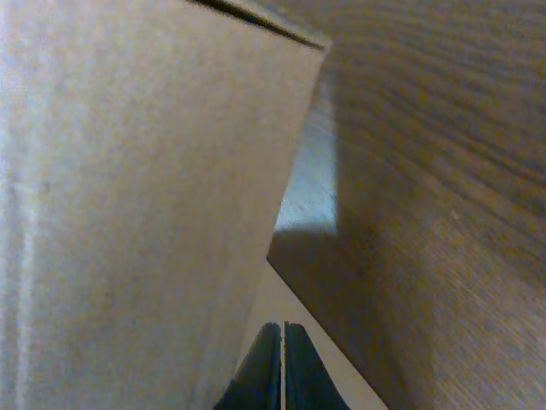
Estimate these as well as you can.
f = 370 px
Query: Quick one: depth of pixel (519, 93)?
Result: Pixel (519, 93) lies at roughly 9.8 centimetres from the camera.
Query: Pixel (468, 171) or pixel (347, 311): which one is nearer the camera?
Result: Of pixel (468, 171) and pixel (347, 311), the shallower in depth is pixel (468, 171).
Query: Pixel (519, 93) is how far from pixel (530, 341)?
Result: From pixel (530, 341) to pixel (519, 93) it is 6.9 centimetres.
Query: Please tell me the depth of pixel (530, 341) as seen from the camera.
Result: From the lens, pixel (530, 341) is about 10.0 centimetres away.
Query: Distance from camera to pixel (519, 314): does it exceed 22 centimetres?
Result: Nope.
Query: Need the farther of pixel (532, 144) and pixel (466, 304) from the camera.
Result: Between pixel (532, 144) and pixel (466, 304), the object deeper in the scene is pixel (466, 304).
Query: Tell me the distance between pixel (347, 311) and pixel (532, 144).
Result: The actual distance between pixel (347, 311) and pixel (532, 144) is close to 11.3 centimetres.
